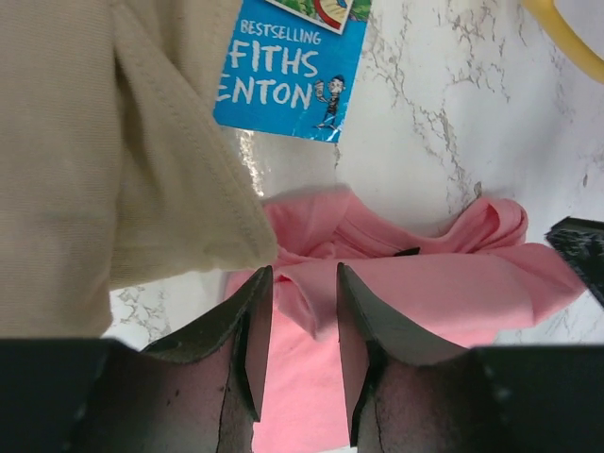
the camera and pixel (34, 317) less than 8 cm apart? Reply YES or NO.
NO.

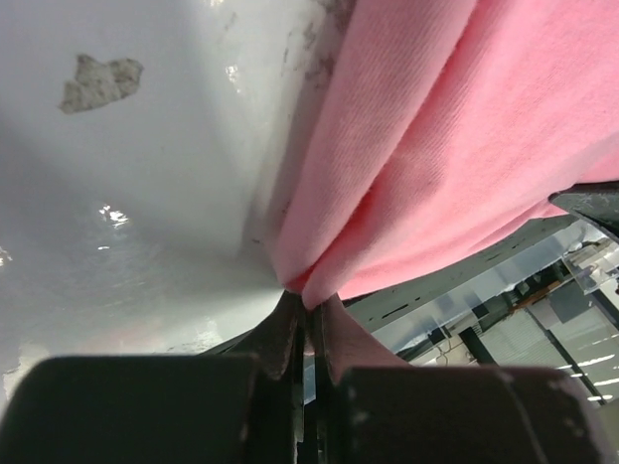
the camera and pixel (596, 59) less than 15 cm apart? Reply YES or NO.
YES.

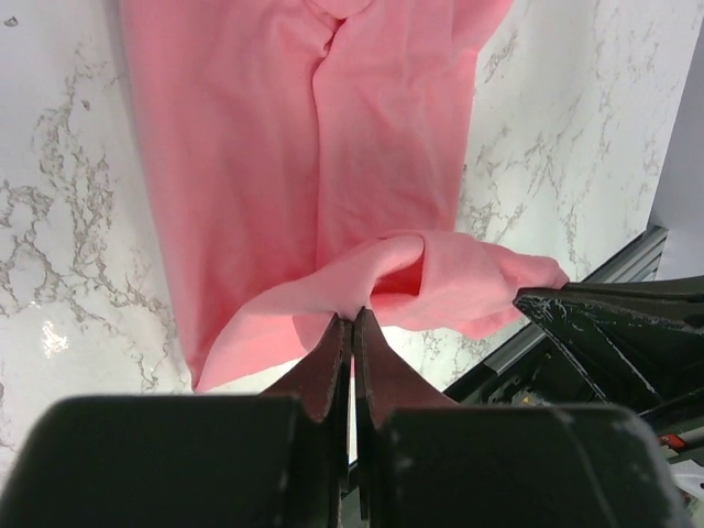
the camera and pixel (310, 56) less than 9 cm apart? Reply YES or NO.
NO.

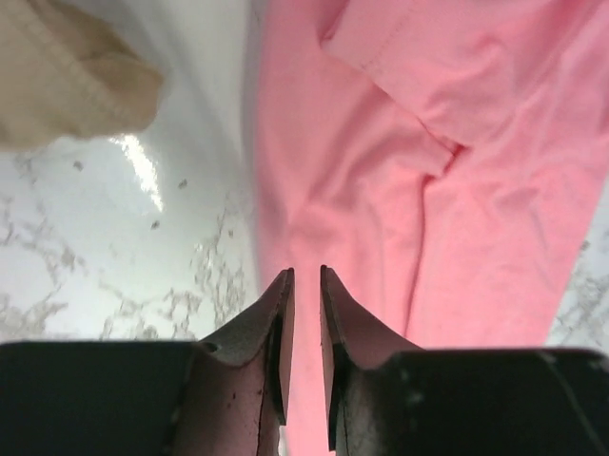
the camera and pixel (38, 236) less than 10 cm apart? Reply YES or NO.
NO.

